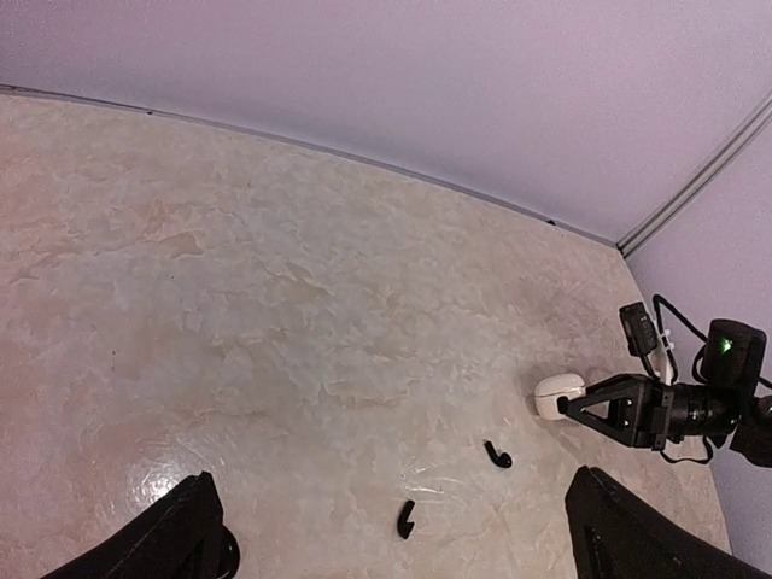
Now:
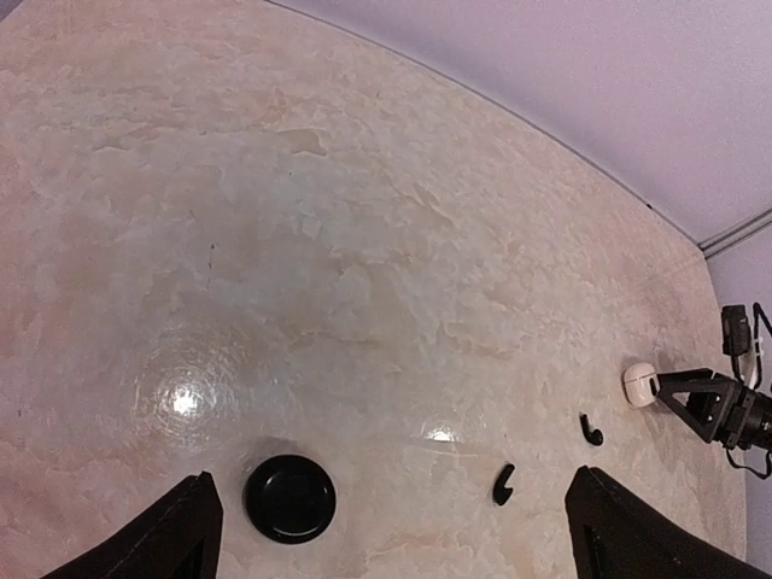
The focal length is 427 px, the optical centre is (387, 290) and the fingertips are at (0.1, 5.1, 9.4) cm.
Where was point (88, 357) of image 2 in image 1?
[30, 456]
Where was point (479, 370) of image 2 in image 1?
[366, 421]
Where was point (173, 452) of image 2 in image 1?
[105, 526]
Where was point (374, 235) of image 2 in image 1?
[251, 318]
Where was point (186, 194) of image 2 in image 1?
[88, 310]
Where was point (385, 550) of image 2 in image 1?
out of view
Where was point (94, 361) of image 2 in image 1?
[35, 459]
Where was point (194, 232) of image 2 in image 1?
[98, 342]
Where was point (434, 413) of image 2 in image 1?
[325, 465]
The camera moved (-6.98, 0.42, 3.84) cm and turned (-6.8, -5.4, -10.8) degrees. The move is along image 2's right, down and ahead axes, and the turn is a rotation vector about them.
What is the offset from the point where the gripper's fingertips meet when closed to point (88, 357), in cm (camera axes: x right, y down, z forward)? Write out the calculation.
Same point in image 1: (30, 456)
Lens distortion: too large to triangulate
Depth ~ 19.0 cm
Right of the camera ~ -16.2 cm
Down from the camera ~ 3.6 cm
From the fingertips = (right, down, depth) - fingertips = (-16.2, 3.6, 19.0) - (0.1, 5.1, 9.4) = (-16.3, -1.5, 9.6) cm
If I closed now, would that point be between the fingertips? no
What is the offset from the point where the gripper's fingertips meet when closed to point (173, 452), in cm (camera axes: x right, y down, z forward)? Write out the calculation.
Same point in image 1: (105, 526)
Lens distortion: too large to triangulate
Depth ~ 19.5 cm
Right of the camera ~ -11.3 cm
Down from the camera ~ 8.6 cm
From the fingertips = (right, down, depth) - fingertips = (-11.3, 8.6, 19.5) - (0.1, 5.1, 9.4) = (-11.4, 3.5, 10.1) cm
If I closed now, would that point be between the fingertips? no
